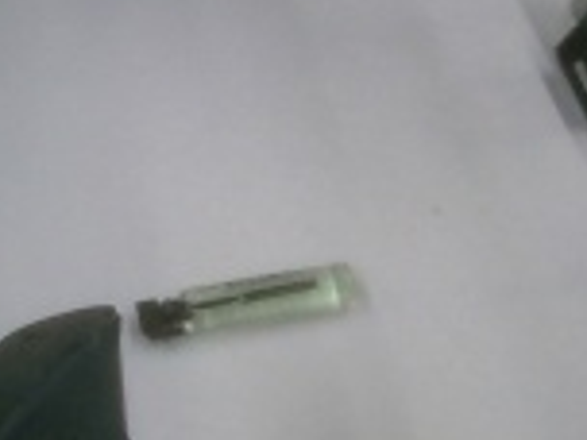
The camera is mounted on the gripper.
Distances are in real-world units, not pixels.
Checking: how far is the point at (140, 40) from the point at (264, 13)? 4 centimetres
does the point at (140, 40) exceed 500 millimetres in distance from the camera nope
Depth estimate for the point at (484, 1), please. 28 centimetres
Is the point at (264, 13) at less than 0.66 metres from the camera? yep
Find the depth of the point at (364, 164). 24 centimetres
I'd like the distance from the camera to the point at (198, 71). 25 centimetres
